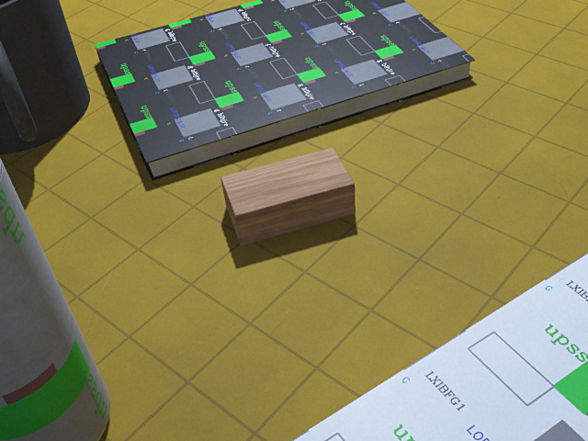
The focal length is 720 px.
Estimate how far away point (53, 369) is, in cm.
24.8
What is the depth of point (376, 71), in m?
0.442
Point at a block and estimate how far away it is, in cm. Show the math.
Location: (288, 196)
Edges: (228, 212), (350, 178)
Size in the image = sqrt((350 - 228)^2 + (212 - 178)^2) = 127 px
Real size: about 6.3 cm
Distance = focal length * real size / size in the image = 720 * 6.3 / 127 = 35.7 cm
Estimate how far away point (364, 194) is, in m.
0.383
